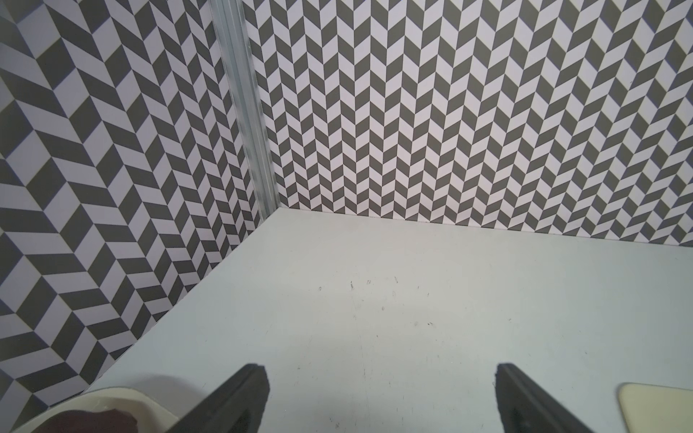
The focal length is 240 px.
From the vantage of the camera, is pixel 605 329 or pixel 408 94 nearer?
pixel 605 329

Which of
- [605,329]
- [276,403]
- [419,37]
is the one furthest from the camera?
[419,37]

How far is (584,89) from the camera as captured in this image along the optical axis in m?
0.363

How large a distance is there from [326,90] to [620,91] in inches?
17.65

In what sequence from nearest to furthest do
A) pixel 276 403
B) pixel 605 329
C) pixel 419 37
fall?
pixel 276 403 → pixel 605 329 → pixel 419 37

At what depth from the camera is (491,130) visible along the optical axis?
1.351ft

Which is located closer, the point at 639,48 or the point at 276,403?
the point at 276,403

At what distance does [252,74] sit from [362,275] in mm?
369

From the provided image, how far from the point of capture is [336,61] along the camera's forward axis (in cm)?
39.7

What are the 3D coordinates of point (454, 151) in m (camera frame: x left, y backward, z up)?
(-0.177, -0.437, 0.121)

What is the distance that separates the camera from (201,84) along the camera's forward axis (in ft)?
1.208

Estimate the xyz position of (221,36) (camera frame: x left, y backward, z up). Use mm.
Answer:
(215, -385, 279)

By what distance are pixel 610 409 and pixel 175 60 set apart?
1.958 feet

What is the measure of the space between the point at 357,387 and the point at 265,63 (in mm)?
466

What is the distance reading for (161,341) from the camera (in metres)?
0.247

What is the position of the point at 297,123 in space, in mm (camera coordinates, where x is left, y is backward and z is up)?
(110, -456, 175)

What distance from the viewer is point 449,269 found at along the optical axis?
356 mm

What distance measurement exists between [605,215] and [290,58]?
622mm

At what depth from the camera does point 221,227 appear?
1.446ft

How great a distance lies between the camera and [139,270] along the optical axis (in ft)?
1.022

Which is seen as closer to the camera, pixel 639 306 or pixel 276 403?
pixel 276 403

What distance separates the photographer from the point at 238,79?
0.418 m

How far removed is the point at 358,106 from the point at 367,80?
4.0 centimetres
